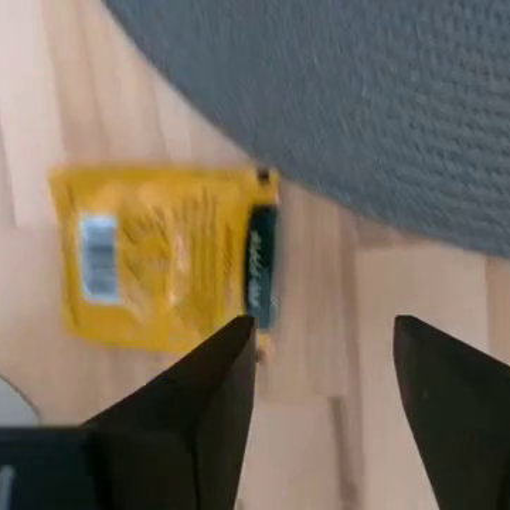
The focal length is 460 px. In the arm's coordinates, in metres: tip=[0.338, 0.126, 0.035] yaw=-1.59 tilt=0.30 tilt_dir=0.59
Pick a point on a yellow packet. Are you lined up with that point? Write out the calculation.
Yellow packet: pixel (166, 225)
Where the gripper would land: (339, 302)
Error right in the image ~ -0.055 m
Error up in the image ~ 0.026 m
Image right, in the arm's axes = (cos(yaw), sin(yaw)) = (cos(-1.59), sin(-1.59)) = (-0.019, -1.000)
Image up, in the arm's axes = (-sin(yaw), cos(yaw)) = (1.000, -0.019)
Move = error right * image right + error up * image up = -0.055 * (-0.019, -1.000) + 0.026 * (1.000, -0.019) = (0.027, 0.055) m
New position = tip + move = (0.338, 0.126) + (0.027, 0.055) = (0.365, 0.181) m
Length of the move = sqrt(0.027**2 + 0.055**2) = 0.061 m
Lined up (within 0.02 m)? 0.061 >= 0.02, so no
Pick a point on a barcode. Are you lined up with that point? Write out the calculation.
Barcode: pixel (98, 225)
Where the gripper would land: (339, 302)
Error right in the image ~ -0.078 m
Error up in the image ~ 0.027 m
Image right, in the arm's axes = (cos(yaw), sin(yaw)) = (cos(-1.59), sin(-1.59)) = (-0.019, -1.000)
Image up, in the arm's axes = (-sin(yaw), cos(yaw)) = (1.000, -0.019)
Move = error right * image right + error up * image up = -0.078 * (-0.019, -1.000) + 0.027 * (1.000, -0.019) = (0.028, 0.077) m
New position = tip + move = (0.338, 0.126) + (0.028, 0.077) = (0.366, 0.203) m
Length of the move = sqrt(0.028**2 + 0.077**2) = 0.082 m
Lined up (within 0.02 m)? 0.082 >= 0.02, so no
